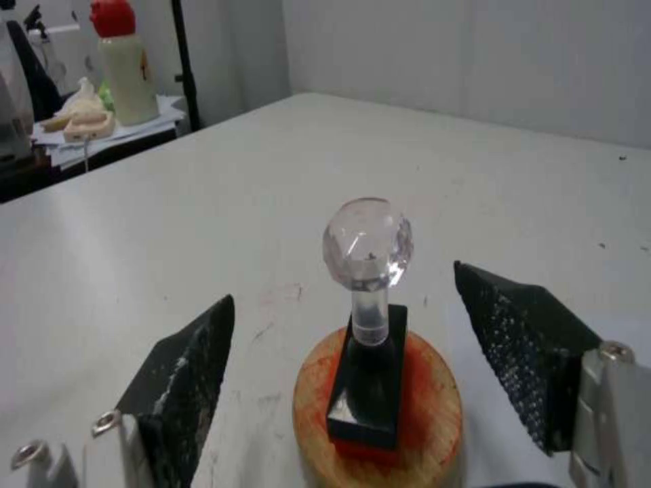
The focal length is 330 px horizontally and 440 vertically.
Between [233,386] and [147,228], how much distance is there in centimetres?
18.8

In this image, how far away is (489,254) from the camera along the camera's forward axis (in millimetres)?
238

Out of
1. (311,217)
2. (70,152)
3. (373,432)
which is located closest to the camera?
(373,432)

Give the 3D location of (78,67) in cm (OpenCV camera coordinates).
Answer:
(-132.6, -71.7, 174.1)

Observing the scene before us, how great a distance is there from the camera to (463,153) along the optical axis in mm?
374

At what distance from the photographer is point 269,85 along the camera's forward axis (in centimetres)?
65.1

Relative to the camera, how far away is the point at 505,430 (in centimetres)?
14.4

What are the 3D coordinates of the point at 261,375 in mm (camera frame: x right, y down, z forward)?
(-35, 53, 178)

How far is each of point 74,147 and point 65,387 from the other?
0.576 metres

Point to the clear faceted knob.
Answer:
(367,318)

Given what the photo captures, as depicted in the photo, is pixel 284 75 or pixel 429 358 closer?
pixel 429 358

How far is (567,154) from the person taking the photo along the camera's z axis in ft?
1.159

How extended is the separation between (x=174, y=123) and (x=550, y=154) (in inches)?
27.32

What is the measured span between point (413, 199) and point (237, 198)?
0.171 m

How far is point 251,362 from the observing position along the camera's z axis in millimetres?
184

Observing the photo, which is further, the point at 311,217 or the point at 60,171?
the point at 60,171

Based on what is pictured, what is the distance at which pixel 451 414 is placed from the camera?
13.6 centimetres

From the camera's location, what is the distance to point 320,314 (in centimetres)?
20.8
